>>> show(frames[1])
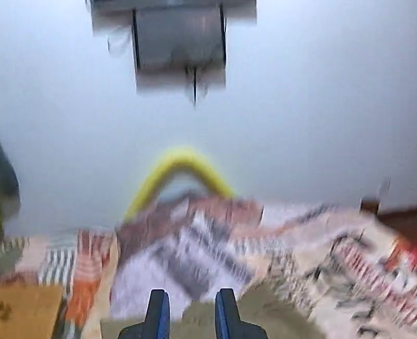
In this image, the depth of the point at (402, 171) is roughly 1.81 metres.
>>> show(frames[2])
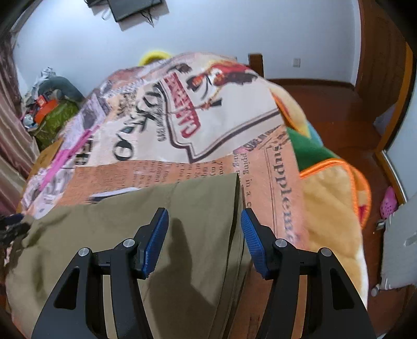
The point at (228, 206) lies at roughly 0.13 metres from the camera.
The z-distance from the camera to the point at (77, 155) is 0.27 metres.
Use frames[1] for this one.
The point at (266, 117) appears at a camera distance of 1.56 metres.
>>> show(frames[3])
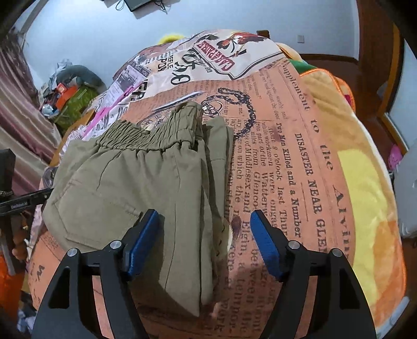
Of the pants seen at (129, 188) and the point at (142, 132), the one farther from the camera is the point at (142, 132).
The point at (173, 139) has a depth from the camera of 0.15 metres.
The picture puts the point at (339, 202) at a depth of 0.11 metres.
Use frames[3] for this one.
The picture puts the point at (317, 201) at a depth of 0.12 metres.
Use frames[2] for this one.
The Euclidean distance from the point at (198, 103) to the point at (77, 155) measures 0.28 metres.
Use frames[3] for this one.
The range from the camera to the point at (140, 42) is 1.02 metres.
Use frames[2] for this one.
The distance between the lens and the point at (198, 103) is 0.28 metres.
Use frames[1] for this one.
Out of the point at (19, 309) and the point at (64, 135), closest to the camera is the point at (19, 309).
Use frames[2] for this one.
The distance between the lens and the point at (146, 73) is 0.47 metres.
